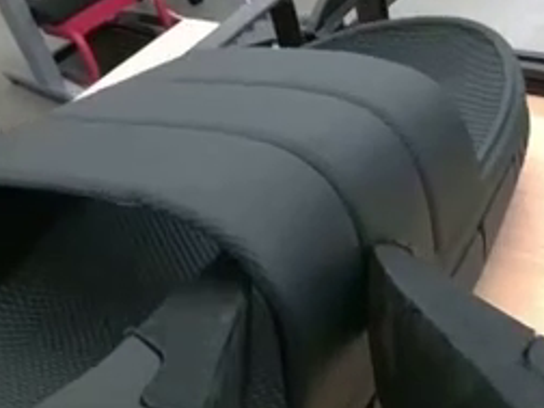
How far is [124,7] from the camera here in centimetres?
241.6

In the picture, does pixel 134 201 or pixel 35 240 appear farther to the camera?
pixel 35 240

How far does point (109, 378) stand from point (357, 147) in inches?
2.59

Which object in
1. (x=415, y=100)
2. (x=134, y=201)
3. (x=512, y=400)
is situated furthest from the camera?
(x=415, y=100)

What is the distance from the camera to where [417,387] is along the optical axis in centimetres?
8.4

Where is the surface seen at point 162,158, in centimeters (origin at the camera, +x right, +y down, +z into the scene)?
(-1.7, -0.7, 10.9)

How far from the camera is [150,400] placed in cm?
6.1

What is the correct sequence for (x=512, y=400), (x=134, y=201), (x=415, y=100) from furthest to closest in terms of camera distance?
1. (x=415, y=100)
2. (x=134, y=201)
3. (x=512, y=400)

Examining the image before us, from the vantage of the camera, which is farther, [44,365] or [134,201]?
[44,365]

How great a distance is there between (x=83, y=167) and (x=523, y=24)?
2220mm

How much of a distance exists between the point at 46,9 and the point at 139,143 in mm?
2426

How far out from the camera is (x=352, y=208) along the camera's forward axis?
4.31 inches

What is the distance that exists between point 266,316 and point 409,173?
1.73 inches

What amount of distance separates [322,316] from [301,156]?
2.6 cm

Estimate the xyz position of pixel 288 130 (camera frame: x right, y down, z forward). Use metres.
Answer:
(0.002, -0.012, 0.115)

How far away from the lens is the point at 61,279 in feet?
0.509

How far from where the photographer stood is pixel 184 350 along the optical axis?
0.231 ft

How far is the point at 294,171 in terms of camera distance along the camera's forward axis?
107 millimetres

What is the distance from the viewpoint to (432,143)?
0.134 metres

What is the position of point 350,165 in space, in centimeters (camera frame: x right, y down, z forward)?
(1.3, -0.6, 11.4)

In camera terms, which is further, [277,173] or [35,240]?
[35,240]

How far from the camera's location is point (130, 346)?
72 mm
